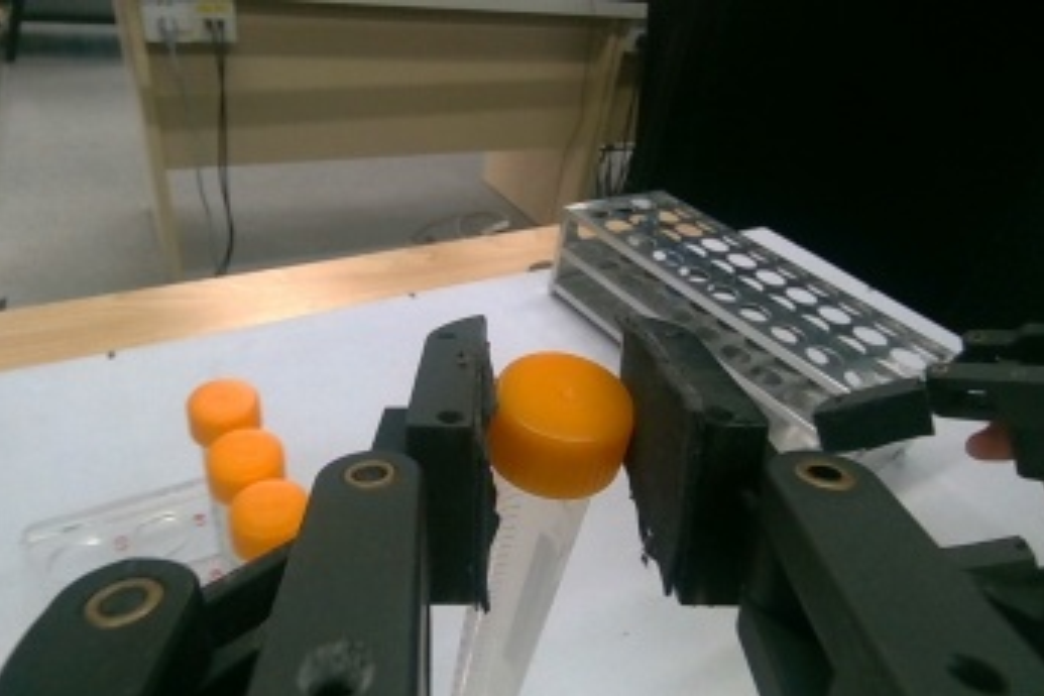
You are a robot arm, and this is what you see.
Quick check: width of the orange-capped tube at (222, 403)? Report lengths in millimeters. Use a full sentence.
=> The real-world width of the orange-capped tube at (222, 403) is close to 20 millimeters.
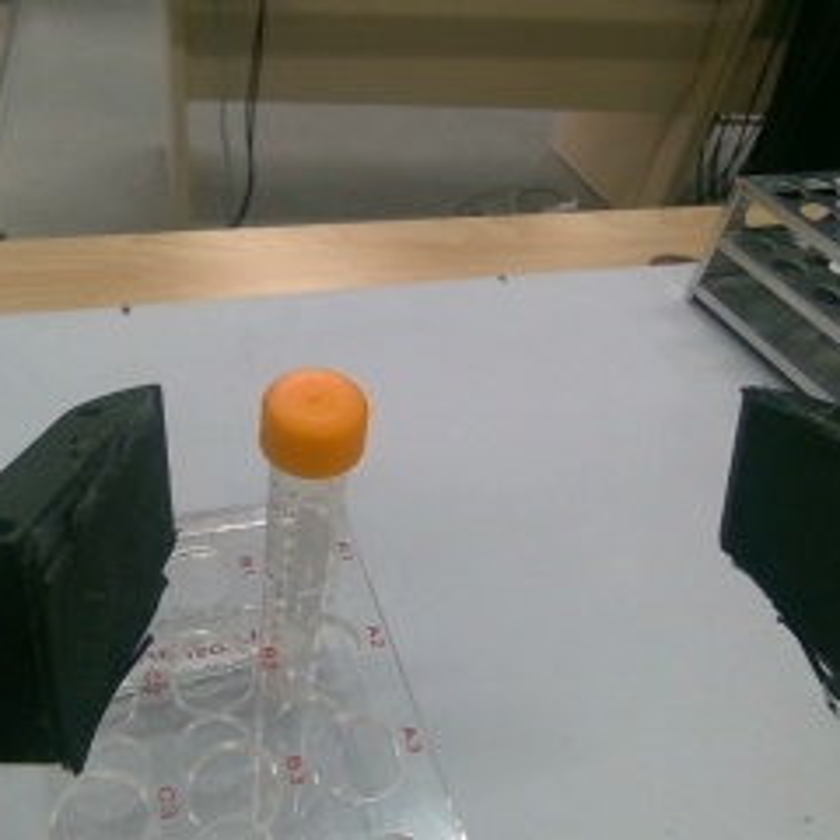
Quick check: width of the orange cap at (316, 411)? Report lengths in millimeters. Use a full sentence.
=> The real-world width of the orange cap at (316, 411) is close to 19 millimeters.
